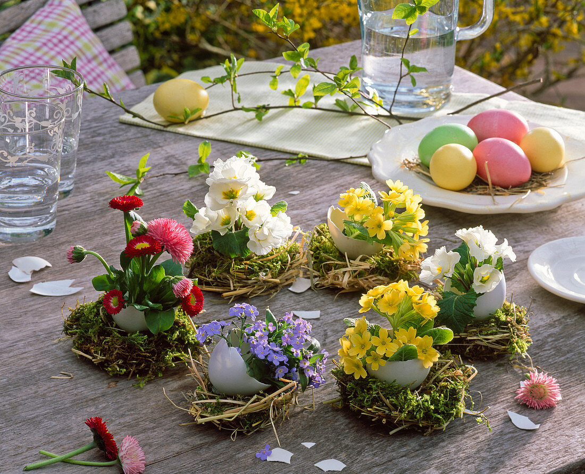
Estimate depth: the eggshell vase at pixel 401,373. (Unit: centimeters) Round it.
Approx. 62 centimeters

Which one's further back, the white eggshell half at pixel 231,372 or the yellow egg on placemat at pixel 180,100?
The yellow egg on placemat

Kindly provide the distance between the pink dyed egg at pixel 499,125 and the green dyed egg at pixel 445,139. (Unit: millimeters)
Approx. 59 millimeters

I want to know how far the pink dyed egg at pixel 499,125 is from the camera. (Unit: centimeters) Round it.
Approx. 89 centimeters

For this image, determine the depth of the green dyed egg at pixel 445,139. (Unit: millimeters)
Approx. 874 millimeters

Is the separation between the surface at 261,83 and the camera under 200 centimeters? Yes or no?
Yes

